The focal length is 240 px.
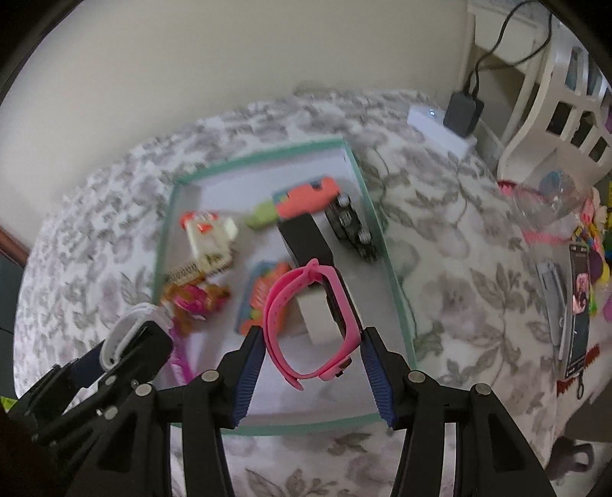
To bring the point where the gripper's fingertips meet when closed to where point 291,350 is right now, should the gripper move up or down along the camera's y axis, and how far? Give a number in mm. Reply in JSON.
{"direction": "down", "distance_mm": 35}

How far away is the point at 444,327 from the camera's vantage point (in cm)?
19.2

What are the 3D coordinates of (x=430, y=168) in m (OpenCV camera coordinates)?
(0.163, -0.137, 0.269)

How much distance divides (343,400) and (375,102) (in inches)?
18.26

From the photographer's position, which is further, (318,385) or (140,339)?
(318,385)

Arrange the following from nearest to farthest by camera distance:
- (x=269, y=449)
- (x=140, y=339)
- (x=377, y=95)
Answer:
(x=140, y=339)
(x=269, y=449)
(x=377, y=95)

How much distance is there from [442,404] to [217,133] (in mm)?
462

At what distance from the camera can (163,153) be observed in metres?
0.357

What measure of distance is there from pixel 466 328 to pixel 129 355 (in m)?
0.267

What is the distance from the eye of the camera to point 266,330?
119 millimetres

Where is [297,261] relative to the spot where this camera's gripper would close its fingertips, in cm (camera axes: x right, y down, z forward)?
(-1.1, -4.3, 5.3)

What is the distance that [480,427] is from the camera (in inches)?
1.82

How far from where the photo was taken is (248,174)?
0.941ft

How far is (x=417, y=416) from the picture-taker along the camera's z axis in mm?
57

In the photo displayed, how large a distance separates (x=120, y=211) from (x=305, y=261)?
376mm

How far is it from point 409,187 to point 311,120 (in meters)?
0.200

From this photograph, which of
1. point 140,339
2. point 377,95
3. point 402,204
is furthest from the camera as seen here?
point 377,95

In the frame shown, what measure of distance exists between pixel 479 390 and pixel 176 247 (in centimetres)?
30.6

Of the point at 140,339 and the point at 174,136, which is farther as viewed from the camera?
the point at 174,136

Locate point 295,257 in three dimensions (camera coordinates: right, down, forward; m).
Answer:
(-0.011, -0.009, 0.181)

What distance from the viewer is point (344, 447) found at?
15.9 centimetres

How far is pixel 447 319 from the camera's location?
194mm

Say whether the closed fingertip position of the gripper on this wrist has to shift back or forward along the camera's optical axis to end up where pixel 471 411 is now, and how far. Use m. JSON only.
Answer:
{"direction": "back", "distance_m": 0.073}

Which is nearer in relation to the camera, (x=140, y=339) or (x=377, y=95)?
(x=140, y=339)

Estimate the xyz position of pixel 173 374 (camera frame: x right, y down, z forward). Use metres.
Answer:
(-0.140, 0.107, 0.195)

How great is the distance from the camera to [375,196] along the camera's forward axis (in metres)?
0.257

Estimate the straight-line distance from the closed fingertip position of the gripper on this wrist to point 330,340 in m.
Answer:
0.071
